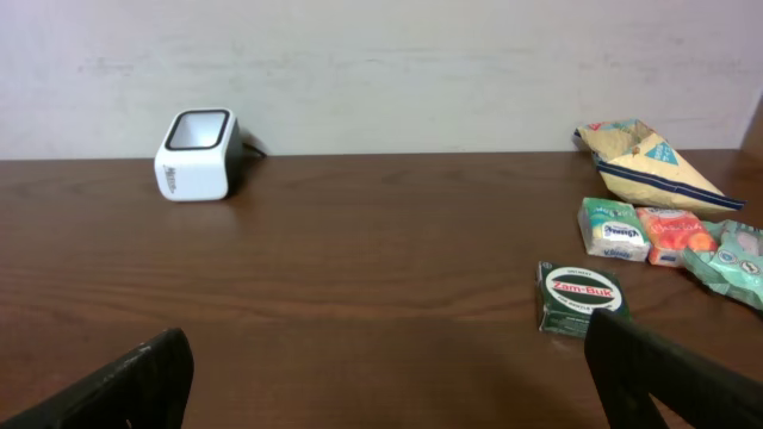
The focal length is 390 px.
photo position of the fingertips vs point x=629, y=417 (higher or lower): higher
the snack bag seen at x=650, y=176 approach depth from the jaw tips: 31 cm
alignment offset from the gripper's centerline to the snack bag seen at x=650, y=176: right by 28 cm, then down by 6 cm
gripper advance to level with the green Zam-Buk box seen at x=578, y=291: 18 cm
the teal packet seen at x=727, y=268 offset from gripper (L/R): right by 30 cm
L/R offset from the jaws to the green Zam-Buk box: right by 16 cm
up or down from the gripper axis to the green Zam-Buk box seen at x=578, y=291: down
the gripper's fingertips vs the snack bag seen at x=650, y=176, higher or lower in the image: lower
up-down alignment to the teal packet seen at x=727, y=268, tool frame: down by 11 cm
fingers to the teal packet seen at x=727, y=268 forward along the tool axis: 21 cm
